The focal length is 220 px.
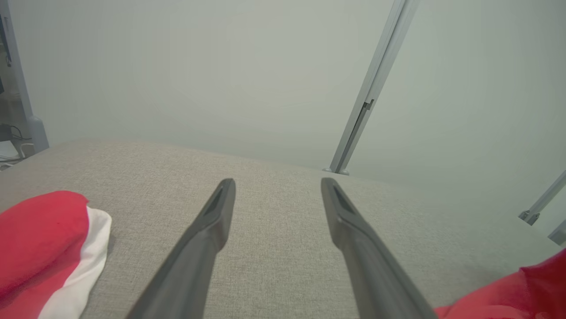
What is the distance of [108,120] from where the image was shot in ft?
2.17

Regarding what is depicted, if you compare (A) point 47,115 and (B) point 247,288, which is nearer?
(B) point 247,288

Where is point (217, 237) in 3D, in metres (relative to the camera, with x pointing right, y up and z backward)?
(-0.023, -0.029, -0.080)

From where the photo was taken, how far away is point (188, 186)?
30.8 cm

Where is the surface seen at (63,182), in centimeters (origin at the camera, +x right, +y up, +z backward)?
(-27.6, -3.3, -26.7)

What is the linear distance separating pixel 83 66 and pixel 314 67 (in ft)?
2.13

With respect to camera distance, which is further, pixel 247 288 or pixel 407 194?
pixel 407 194

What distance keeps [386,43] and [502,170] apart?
0.73 meters

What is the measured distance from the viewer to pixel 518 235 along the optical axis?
423 mm

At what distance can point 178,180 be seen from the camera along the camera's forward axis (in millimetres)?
318

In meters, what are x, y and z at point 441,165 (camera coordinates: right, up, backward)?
(0.611, -0.034, -0.831)

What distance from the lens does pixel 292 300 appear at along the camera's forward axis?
0.20m

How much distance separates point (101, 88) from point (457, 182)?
1284mm

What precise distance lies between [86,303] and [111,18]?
670 mm

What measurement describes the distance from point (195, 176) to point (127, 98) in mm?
485

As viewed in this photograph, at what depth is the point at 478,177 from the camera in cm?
85.9

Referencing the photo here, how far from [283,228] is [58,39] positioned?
30.41 inches

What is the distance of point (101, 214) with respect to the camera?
19.1 cm

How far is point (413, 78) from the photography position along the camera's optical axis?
683mm

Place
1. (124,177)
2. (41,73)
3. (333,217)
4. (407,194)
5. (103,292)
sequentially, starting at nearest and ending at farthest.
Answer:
(333,217) → (103,292) → (124,177) → (407,194) → (41,73)

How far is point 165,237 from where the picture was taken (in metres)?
0.23

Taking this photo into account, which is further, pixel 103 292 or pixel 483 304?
pixel 483 304

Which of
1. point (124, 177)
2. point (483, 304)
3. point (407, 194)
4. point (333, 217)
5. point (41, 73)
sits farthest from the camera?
point (41, 73)
